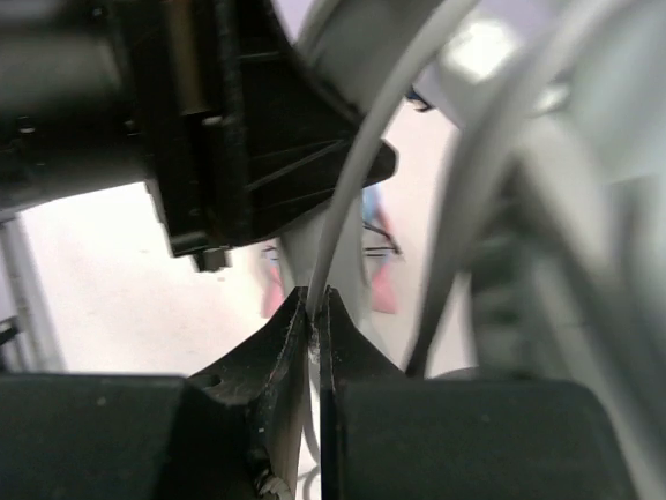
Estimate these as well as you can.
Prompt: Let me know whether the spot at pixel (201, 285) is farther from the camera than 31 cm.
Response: Yes.

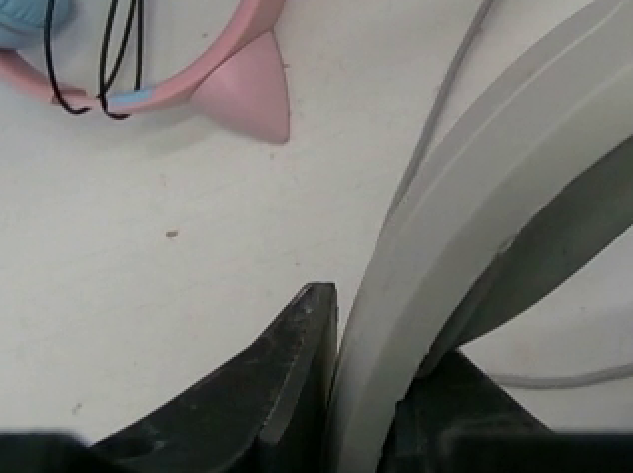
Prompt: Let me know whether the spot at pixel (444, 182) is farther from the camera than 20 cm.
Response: No.

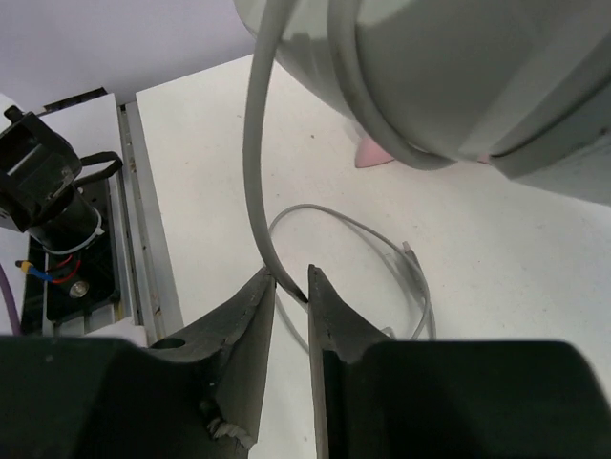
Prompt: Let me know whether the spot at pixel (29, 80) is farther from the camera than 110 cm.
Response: No.

